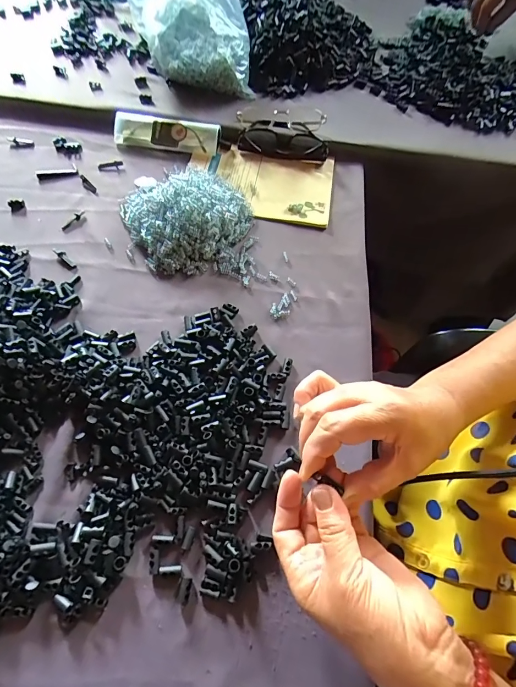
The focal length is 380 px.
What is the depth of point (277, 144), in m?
0.539
